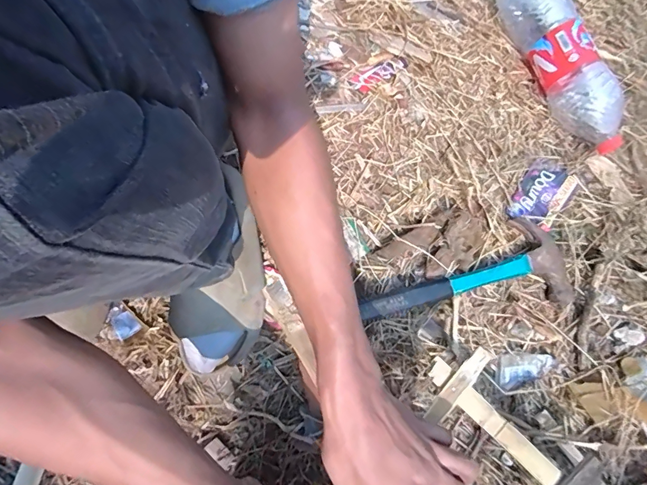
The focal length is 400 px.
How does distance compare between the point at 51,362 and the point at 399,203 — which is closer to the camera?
the point at 51,362

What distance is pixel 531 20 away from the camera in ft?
2.056

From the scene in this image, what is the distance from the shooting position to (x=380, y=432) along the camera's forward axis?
294 millimetres

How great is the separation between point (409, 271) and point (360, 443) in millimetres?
277

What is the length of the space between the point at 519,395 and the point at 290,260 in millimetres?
374

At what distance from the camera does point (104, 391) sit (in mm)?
287

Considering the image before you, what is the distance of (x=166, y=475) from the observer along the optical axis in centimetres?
28.5

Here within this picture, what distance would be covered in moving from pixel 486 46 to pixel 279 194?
0.510 metres

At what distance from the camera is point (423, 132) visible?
567 millimetres

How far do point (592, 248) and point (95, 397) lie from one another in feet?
2.042

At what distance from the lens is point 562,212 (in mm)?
572

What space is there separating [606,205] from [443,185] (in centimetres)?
24.9

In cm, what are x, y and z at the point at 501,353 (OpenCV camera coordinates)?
(23.1, 14.4, 50.9)

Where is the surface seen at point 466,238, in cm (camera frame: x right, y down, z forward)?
(19.5, -0.6, 53.4)

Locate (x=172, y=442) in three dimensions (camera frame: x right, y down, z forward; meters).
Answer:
(-0.113, 0.150, 0.299)

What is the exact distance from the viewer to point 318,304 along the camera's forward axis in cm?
30.6

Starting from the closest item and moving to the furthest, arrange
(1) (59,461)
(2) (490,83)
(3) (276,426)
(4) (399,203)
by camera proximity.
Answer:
(1) (59,461) < (3) (276,426) < (4) (399,203) < (2) (490,83)

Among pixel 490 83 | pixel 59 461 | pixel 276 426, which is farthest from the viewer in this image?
pixel 490 83

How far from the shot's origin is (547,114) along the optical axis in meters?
0.609

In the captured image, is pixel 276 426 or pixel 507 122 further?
pixel 507 122

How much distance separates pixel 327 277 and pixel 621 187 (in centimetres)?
53.9

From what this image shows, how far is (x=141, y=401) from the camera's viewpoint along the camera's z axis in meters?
0.302

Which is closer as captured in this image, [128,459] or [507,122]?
[128,459]
